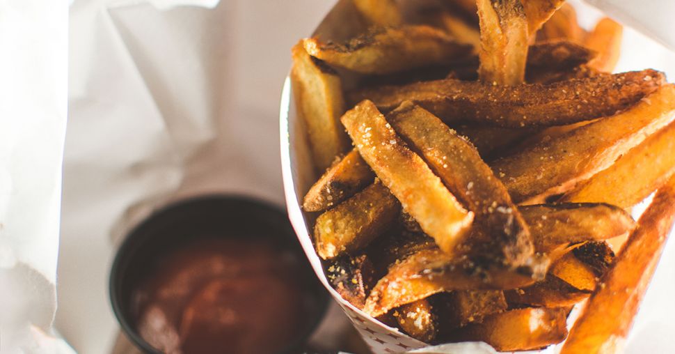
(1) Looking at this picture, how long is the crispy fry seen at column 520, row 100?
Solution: 3.3 in.
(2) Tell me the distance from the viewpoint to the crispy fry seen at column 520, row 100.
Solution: 9.3 in.
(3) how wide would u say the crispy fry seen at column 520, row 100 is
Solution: 0.4 in.
